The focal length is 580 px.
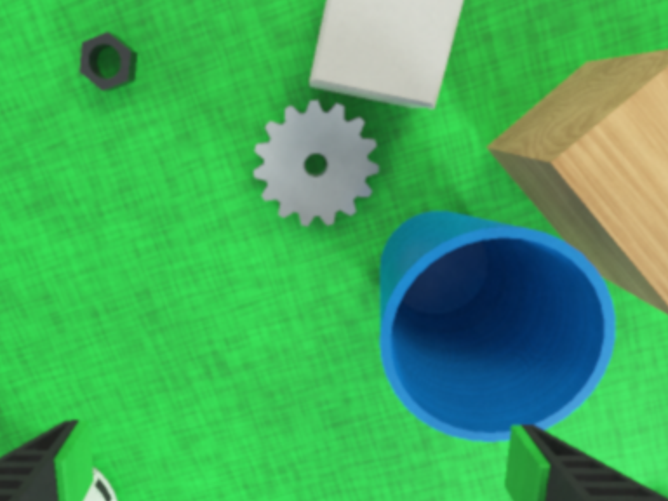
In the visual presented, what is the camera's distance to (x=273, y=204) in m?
0.244

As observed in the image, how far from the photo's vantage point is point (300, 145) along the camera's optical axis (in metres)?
0.229

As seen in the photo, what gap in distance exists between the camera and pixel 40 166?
235 mm

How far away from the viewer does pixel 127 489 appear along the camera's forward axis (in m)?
0.274

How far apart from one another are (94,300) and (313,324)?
0.324 ft

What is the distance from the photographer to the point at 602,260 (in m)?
0.221

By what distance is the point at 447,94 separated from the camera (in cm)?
23.7

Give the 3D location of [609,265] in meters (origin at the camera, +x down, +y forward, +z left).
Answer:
(0.005, 0.218, -0.097)

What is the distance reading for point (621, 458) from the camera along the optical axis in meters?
0.280

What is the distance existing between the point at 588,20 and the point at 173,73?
0.162 meters

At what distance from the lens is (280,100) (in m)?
0.234

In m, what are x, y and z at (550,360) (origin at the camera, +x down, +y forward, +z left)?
(0.036, 0.197, -0.069)

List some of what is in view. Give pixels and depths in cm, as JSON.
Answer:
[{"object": "gear", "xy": [327, 183], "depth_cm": 23.3}, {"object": "cube", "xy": [387, 28], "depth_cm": 18.9}, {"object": "cup", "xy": [489, 324], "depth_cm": 23.3}, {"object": "nut", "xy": [93, 54], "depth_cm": 21.9}, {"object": "block", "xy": [658, 180], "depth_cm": 18.3}]
